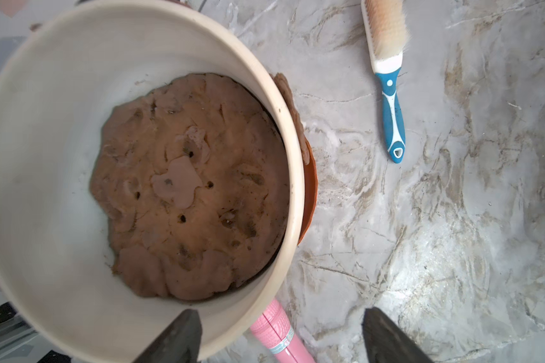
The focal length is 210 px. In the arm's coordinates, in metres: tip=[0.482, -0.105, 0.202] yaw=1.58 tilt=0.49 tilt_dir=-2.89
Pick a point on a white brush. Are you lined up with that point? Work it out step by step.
White brush: at (383, 13)
Where the gripper would land: (300, 239)
Error right in the picture ~ 0.092 m
Error up in the picture ~ 0.240 m
Picture right, in the arm's axes = (cos(yaw), sin(yaw)) = (cos(1.58), sin(1.58)) = (-0.009, 1.000)
Picture up, in the arm's axes = (-sin(yaw), cos(yaw)) = (-1.000, -0.009)
Move = error right * picture right + error up * picture up = 0.092 * (-0.009, 1.000) + 0.240 * (-1.000, -0.009) = (-0.241, 0.090) m
New position = tip + move = (0.482, -0.105) + (-0.241, 0.090) = (0.241, -0.015) m
Distance to move = sqrt((-0.241)**2 + 0.090**2) = 0.257 m
Lined up (within 0.02 m)? 0.257 >= 0.02, so no
